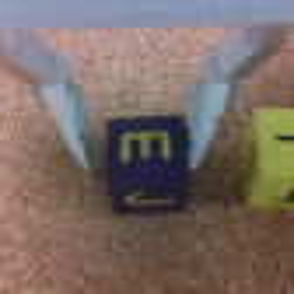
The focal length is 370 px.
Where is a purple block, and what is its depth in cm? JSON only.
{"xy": [148, 169], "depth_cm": 15.3}
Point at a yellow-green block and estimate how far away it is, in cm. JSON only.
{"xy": [267, 152], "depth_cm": 15.2}
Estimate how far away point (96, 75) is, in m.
0.222
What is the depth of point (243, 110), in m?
0.205
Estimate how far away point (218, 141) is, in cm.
19.6
